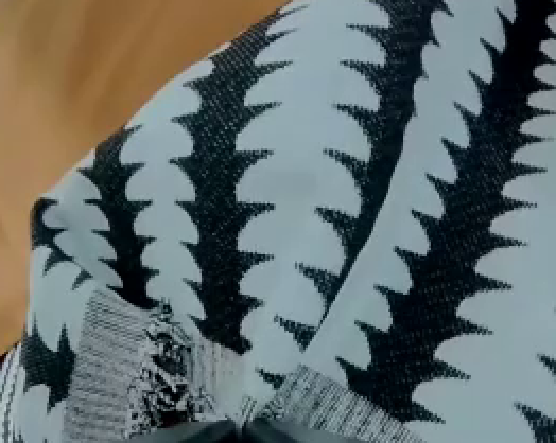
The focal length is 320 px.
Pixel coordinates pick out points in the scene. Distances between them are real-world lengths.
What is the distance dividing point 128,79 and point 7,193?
227 mm

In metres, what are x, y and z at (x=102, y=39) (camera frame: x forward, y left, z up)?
(0.208, 0.127, 0.142)

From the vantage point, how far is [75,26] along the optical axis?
0.213 m

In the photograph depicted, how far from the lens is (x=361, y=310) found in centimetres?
11.9

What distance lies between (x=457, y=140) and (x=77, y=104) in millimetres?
257

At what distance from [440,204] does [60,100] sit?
11.01 inches

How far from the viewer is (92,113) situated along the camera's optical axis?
0.714ft

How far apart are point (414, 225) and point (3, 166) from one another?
0.390 metres

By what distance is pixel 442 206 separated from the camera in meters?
0.126

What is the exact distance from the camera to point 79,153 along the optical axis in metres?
0.224

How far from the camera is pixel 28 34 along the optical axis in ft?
0.747

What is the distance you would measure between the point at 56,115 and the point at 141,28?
4.15 inches

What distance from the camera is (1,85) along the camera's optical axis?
25.1cm

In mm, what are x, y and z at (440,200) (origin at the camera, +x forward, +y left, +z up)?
(127, -66, 10)

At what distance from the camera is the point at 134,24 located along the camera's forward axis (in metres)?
0.201

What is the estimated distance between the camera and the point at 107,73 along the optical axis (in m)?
0.211

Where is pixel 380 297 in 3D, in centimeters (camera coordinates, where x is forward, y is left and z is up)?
(12.0, -4.0, -2.9)
